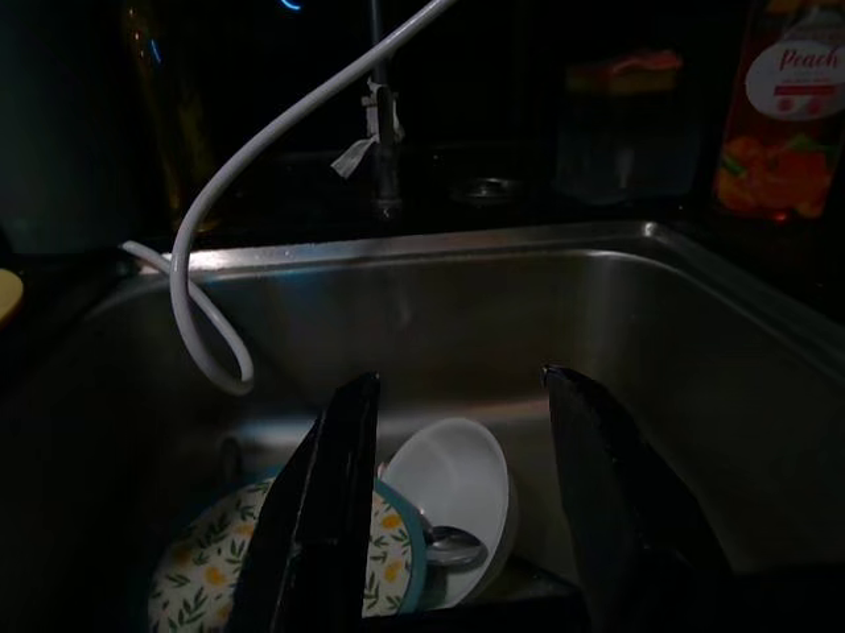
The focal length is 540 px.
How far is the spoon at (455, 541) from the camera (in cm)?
44.1
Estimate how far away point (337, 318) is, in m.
0.542
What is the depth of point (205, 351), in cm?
36.8
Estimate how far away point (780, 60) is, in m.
0.440
